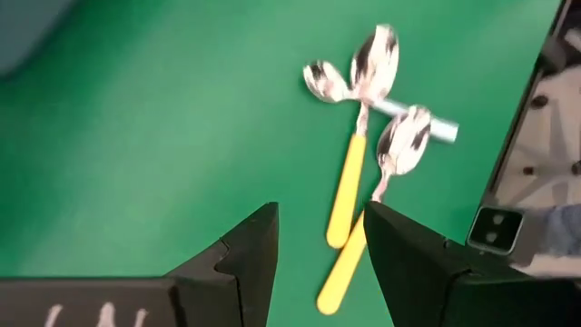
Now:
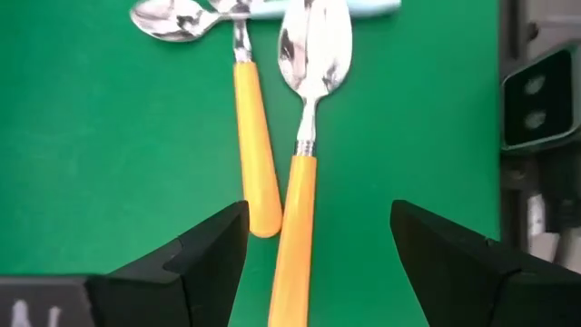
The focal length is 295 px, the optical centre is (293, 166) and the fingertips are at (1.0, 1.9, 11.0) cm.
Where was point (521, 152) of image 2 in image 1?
[475, 249]
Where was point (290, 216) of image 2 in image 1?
[353, 238]
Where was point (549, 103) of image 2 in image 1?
[502, 232]
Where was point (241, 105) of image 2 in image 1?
[347, 163]
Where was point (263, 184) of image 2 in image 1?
[344, 215]
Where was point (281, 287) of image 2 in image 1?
[334, 278]
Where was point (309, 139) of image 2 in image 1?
[378, 197]
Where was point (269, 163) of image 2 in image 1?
[352, 204]
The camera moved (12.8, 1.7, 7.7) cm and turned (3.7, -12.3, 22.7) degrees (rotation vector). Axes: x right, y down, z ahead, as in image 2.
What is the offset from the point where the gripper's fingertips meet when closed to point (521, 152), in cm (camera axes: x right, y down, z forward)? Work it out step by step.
Match in image 1: (475, 249)
Lens distortion: small
With the camera's turn undone = (475, 249) rotated by (-3.7, 12.3, -22.7) degrees = (608, 180)
Parallax in x = 608 - 521 = 87 px
Pixels from centre = 608 - 293 = 315 px
Depth = (focal length × move right - pixels from centre × move ahead) / parallax = (295 × 12.8 - 315 × 7.7) / 87 = (3776 - 2425.5) / 87 = 1350.5 / 87 = 15.5 cm
Right of the camera ≈ 12.2 cm
Down from the camera ≈ -0.8 cm
From the fingertips = (right, down, depth) - fingertips = (12.2, -0.8, 15.5) - (1.0, 1.9, 11.0) = (11.2, -2.7, 4.5) cm
Between the fingers? no
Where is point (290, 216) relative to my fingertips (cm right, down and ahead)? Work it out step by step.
Match in image 1: (353, 238)
Lens distortion: small
With the camera's turn undone = (353, 238) rotated by (-3.7, 12.3, -22.7) degrees = (453, 220)
Parallax in x = 453 - 290 = 163 px
Pixels from centre = 453 - 293 = 160 px
Depth = (focal length × move right - pixels from centre × move ahead) / parallax = (295 × 12.8 - 160 × 7.7) / 163 = (3776 - 1232) / 163 = 2544 / 163 = 15.6 cm
Right of the camera = (x - centre x) × depth / focal length = (290 - 293) × 15.6 / 295 = -0.2 cm
Down from the camera = (y - centre y) × depth / focal length = (216 - 166) × 15.6 / 295 = 2.6 cm
From the fingertips = (right, down, depth) - fingertips = (-0.2, 2.6, 15.6) - (1.0, 1.9, 11.0) = (-1.2, 0.7, 4.6) cm
Between the fingers? no
